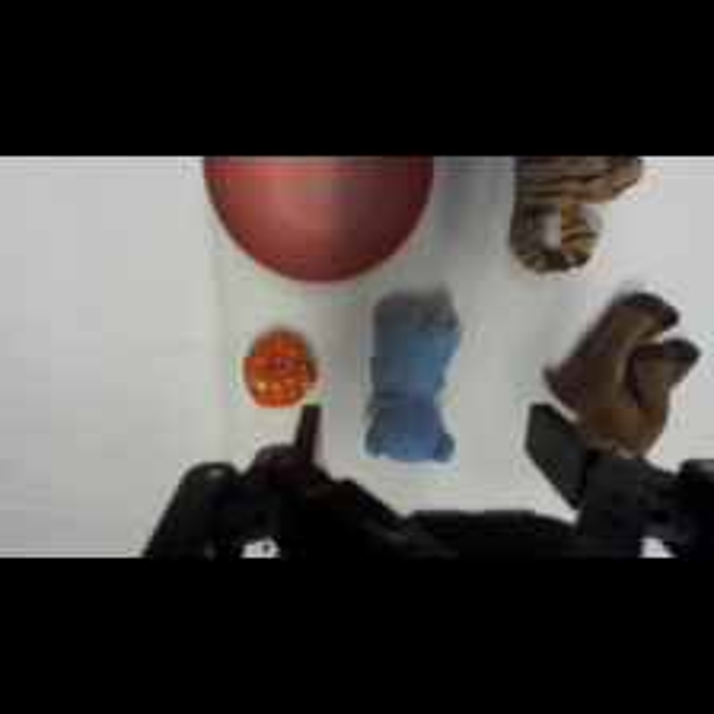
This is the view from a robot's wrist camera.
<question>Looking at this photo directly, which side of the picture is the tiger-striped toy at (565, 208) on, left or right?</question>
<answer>right</answer>
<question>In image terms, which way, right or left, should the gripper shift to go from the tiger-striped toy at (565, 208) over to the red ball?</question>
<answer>left</answer>
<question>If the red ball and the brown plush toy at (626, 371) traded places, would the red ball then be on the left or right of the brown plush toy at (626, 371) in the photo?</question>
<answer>right</answer>
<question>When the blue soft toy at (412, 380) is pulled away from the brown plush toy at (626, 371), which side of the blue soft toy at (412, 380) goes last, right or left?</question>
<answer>right</answer>
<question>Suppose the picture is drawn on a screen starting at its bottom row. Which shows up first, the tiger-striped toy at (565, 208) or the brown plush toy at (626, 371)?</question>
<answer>the brown plush toy</answer>
